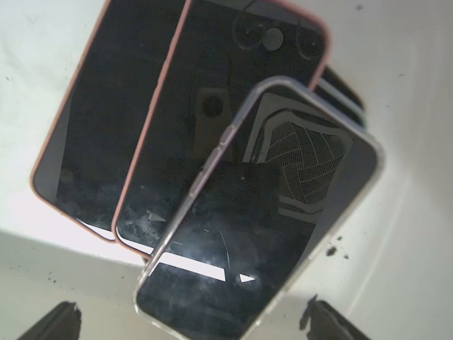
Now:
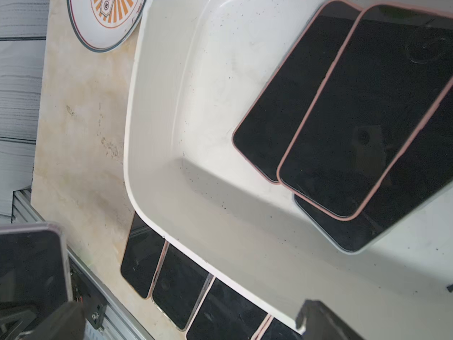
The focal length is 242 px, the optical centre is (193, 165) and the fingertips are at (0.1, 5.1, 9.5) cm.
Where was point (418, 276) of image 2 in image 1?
[284, 299]
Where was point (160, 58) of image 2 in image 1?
out of view
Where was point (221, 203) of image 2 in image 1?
[48, 275]
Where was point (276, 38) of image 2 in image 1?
[71, 14]
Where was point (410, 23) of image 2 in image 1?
[231, 6]
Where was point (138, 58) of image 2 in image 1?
out of view
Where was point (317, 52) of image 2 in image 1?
[130, 43]
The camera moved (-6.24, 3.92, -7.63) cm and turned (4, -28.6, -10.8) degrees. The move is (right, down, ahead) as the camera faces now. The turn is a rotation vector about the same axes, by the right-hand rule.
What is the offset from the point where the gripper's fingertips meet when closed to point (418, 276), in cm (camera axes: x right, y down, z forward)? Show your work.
Same point in image 1: (284, 299)
Lens distortion: small
With the camera's turn undone = (284, 299) rotated by (-4, 28.6, 10.8) degrees = (435, 419)
Parallax in y = 419 - 276 = 143 px
Pixels from centre = 419 - 165 = 254 px
Depth = (focal length * move down - pixels from centre * move ahead) / parallax = (242 * 3.92 - 254 * (-7.63)) / 143 = (948.64 - (-1938.02)) / 143 = 2886.66 / 143 = 20.2 cm
Right of the camera ~ 18.9 cm
Down from the camera ~ 8.6 cm
Offset = (right, down, depth) - fingertips = (18.9, 8.6, 20.2) - (0.1, 5.1, 9.5) = (18.8, 3.5, 10.7) cm
Between the fingers? no
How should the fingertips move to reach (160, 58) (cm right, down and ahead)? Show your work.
Same point in image 1: out of view, so can't triangulate
Depth by eye ~ 26.1 cm
Right of the camera ~ -3.5 cm
Down from the camera ~ -10.8 cm
Offset = (right, down, depth) - fingertips = (-3.5, -10.8, 26.1) - (0.1, 5.1, 9.5) = (-3.6, -15.9, 16.6) cm
Between the fingers? no
